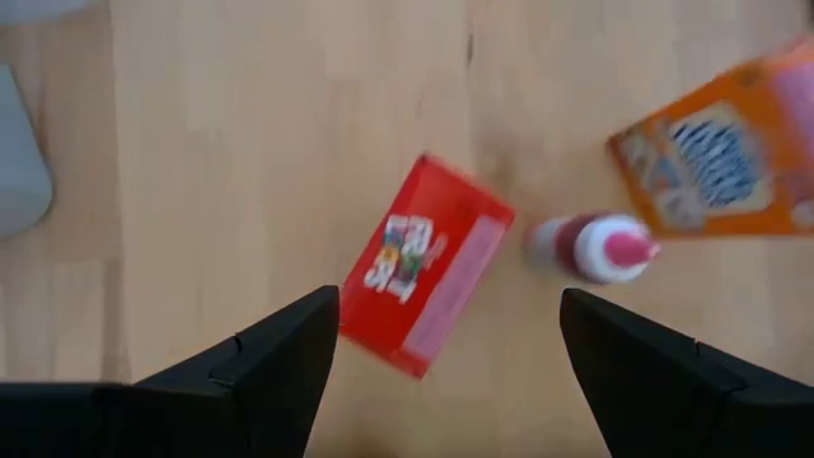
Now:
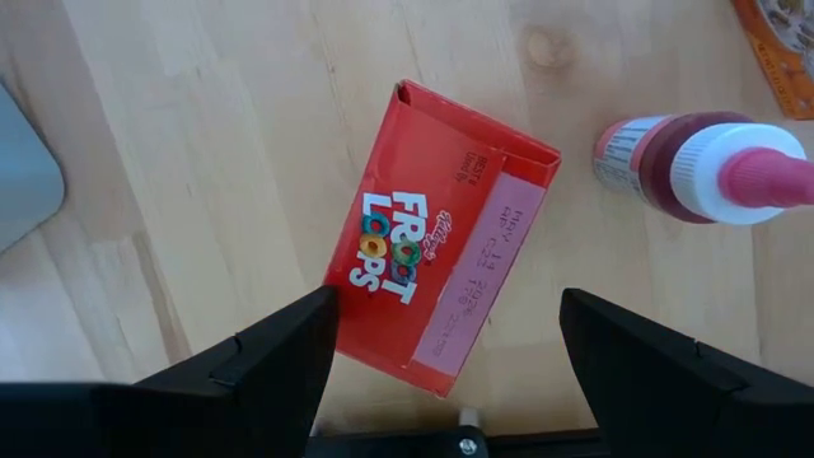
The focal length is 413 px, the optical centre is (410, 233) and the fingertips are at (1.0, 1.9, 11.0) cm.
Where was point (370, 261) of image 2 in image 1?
[384, 265]
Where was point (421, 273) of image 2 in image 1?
[419, 279]
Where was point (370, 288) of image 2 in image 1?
[377, 289]
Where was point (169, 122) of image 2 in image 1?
[178, 168]
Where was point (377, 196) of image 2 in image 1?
[398, 219]
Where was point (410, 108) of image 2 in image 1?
[429, 167]
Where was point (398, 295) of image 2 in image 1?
[397, 297]
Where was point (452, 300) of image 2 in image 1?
[434, 298]
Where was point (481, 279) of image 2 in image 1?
[457, 284]
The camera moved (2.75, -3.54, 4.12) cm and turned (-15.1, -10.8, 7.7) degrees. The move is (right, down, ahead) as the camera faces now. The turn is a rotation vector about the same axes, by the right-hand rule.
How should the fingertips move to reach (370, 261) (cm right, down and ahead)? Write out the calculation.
Same point in image 1: (384, 265)
Lens distortion: small
Without the rotation = (384, 265) rotated by (15.1, 10.8, -7.7) degrees = (460, 153)
Shift in y = 153 - 261 = -108 px
Pixels from centre = 153 - 233 = -80 px
Depth = (focal length · move down - pixels from centre · move ahead) / shift = (413 · (-3.54) - (-80) · 4.12) / (-108) = (-1462.02 - (-329.6)) / (-108) = -1132.42 / (-108) = 10.5 cm
Right of the camera = (x - centre x) · depth / focal length = (370 - 410) · 10.5 / 413 = -1.0 cm
Down from the camera = (y - centre y) · depth / focal length = (261 - 233) · 10.5 / 413 = 0.7 cm
From the fingertips = (right, down, depth) - fingertips = (-1.0, 0.7, 10.5) - (1.0, 1.9, 11.0) = (-2.0, -1.2, -0.5) cm
Between the fingers? maybe
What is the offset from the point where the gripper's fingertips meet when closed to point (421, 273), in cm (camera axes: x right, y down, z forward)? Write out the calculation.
Same point in image 1: (419, 279)
Lens distortion: small
Without the rotation = (419, 279) rotated by (15.1, 10.8, -7.7) degrees = (498, 162)
Shift in y = 162 - 273 = -111 px
Pixels from centre = 162 - 233 = -71 px
Depth = (focal length · move down - pixels from centre · move ahead) / shift = (413 · (-3.54) - (-71) · 4.12) / (-111) = (-1462.02 - (-292.52)) / (-111) = -1169.5 / (-111) = 10.5 cm
Right of the camera = (x - centre x) · depth / focal length = (421 - 410) · 10.5 / 413 = 0.3 cm
Down from the camera = (y - centre y) · depth / focal length = (273 - 233) · 10.5 / 413 = 1.0 cm
From the fingertips = (right, down, depth) - fingertips = (0.3, 1.0, 10.5) - (1.0, 1.9, 11.0) = (-0.7, -0.9, -0.5) cm
Between the fingers? yes
